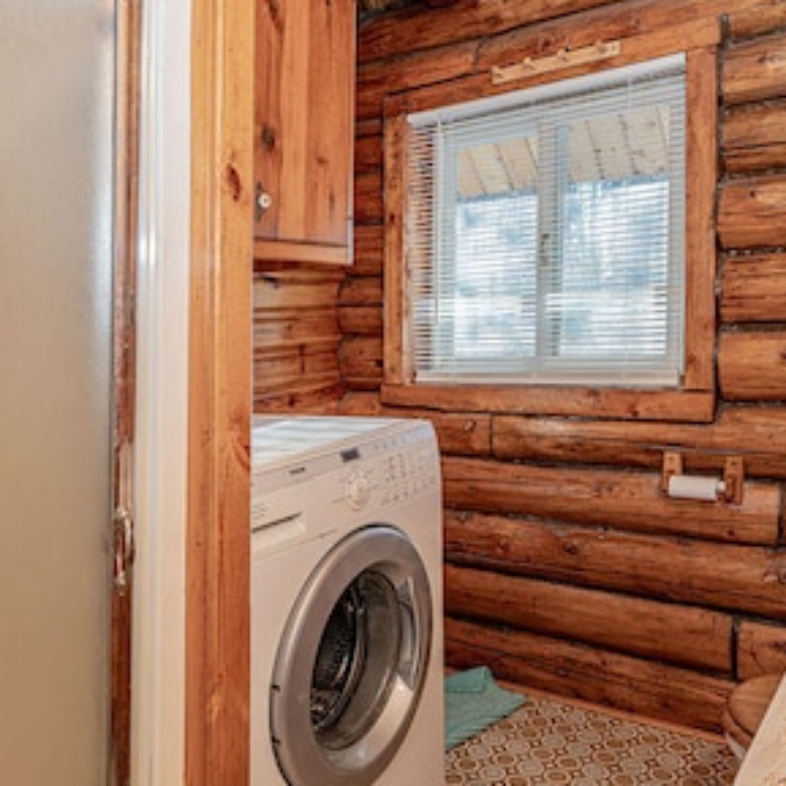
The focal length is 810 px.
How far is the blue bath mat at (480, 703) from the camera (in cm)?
264.3
